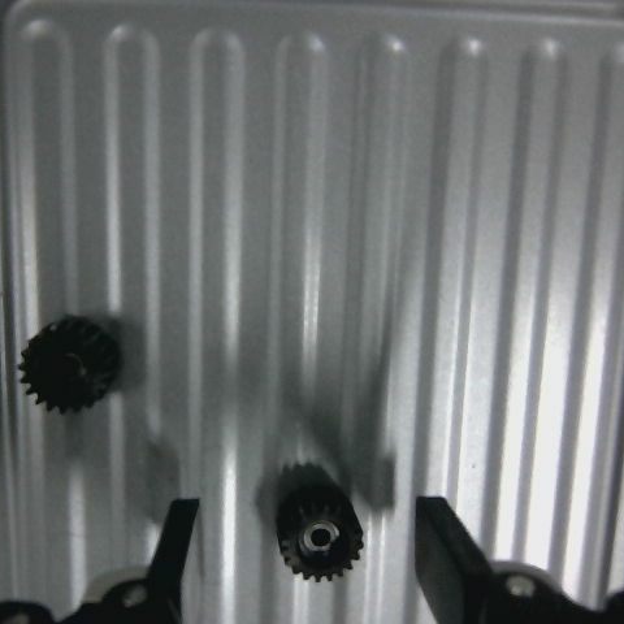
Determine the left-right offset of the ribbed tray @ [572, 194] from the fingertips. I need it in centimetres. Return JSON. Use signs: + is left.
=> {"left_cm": -6.7}
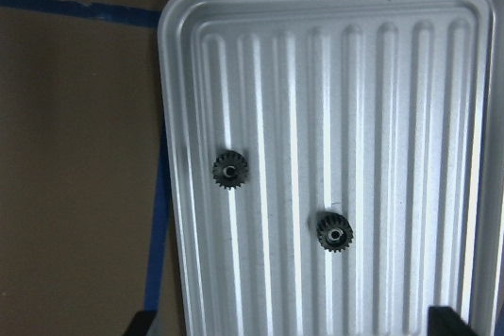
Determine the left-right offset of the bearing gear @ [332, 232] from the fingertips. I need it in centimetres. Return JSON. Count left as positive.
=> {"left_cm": -3.4}
